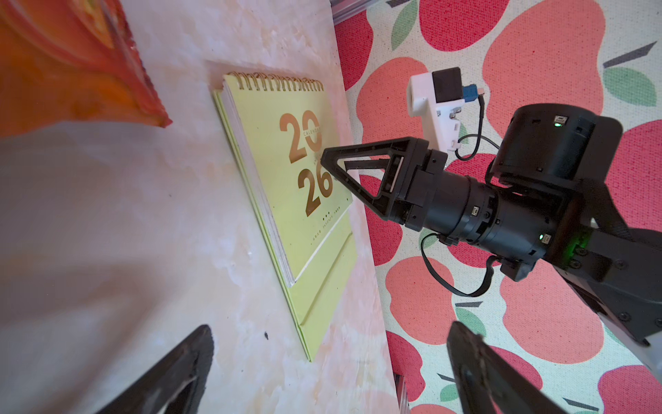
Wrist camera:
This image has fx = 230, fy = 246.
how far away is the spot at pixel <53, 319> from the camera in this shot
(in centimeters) It's 7.6 cm away.
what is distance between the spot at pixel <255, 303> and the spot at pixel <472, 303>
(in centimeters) The distance is about 44.1 cm.
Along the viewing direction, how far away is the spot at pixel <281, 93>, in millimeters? The spot at pixel <281, 93> sits about 187 mm away.
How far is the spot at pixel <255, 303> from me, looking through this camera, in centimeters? Somewhere near 15.4 cm.
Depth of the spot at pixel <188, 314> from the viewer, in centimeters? It's about 11.4 cm away.
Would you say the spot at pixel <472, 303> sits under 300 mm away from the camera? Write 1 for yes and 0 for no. 0
